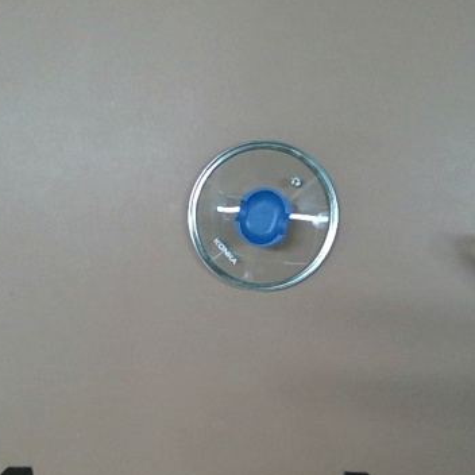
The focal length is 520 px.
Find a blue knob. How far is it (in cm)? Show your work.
Pixel: (263, 213)
Endpoints: (255, 244), (271, 189)
Size in pixels = sqrt((271 - 255)**2 + (244 - 189)**2) = 57 px
True size ~ 6.0 cm
Distance from the camera = focal length * true size / size in pixels = 520 * 6.0 / 57 = 54.7 cm
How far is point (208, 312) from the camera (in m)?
0.634
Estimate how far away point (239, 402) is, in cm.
64.9
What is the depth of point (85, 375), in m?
0.654
